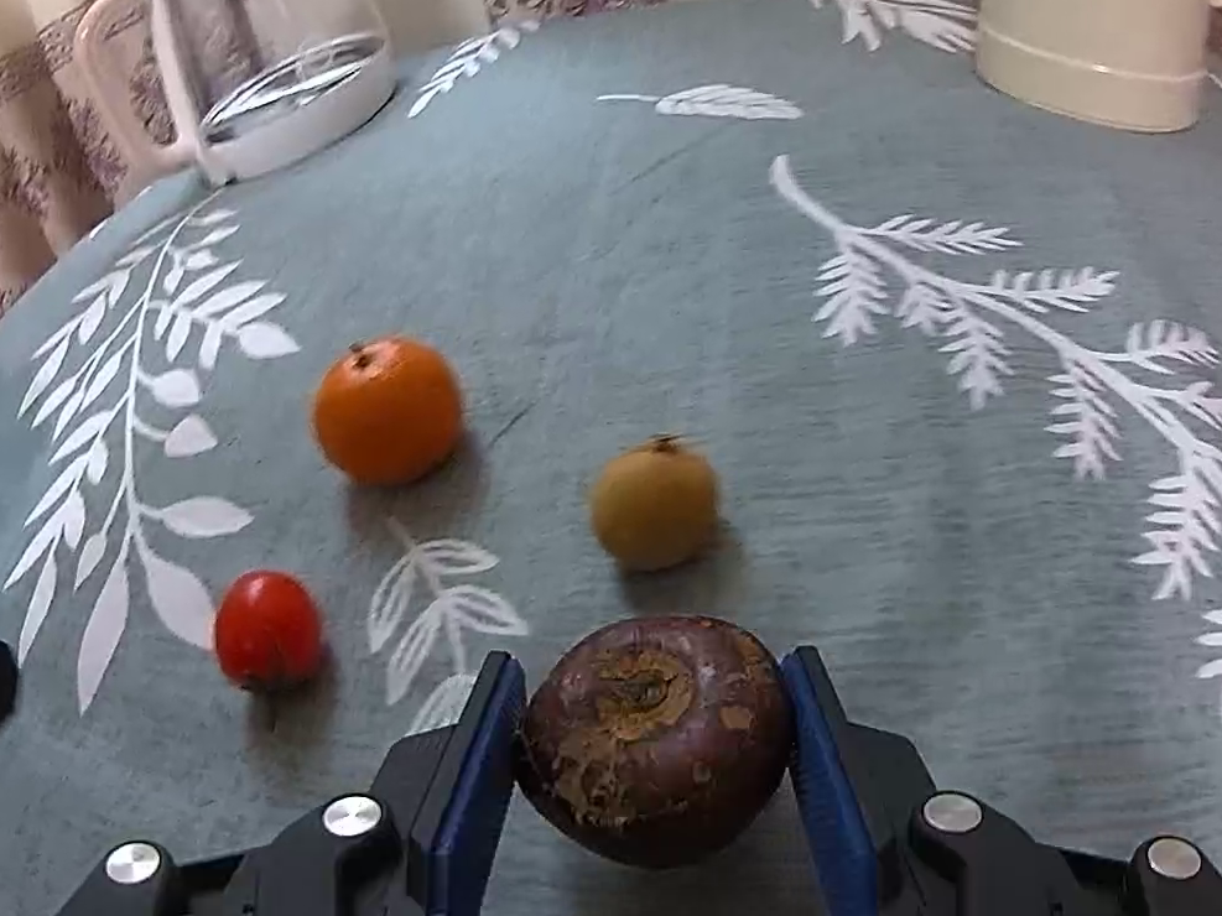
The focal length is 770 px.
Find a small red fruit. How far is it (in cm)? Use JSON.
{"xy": [266, 631], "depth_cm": 14.9}
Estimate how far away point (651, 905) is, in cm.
11.7
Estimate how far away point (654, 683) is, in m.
0.107
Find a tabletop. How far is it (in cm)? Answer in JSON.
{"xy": [659, 216], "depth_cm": 26.2}
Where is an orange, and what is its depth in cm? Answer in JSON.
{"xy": [386, 411], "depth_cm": 18.2}
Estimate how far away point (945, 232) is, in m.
0.230
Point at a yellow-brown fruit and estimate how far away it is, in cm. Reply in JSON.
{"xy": [655, 504], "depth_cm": 15.4}
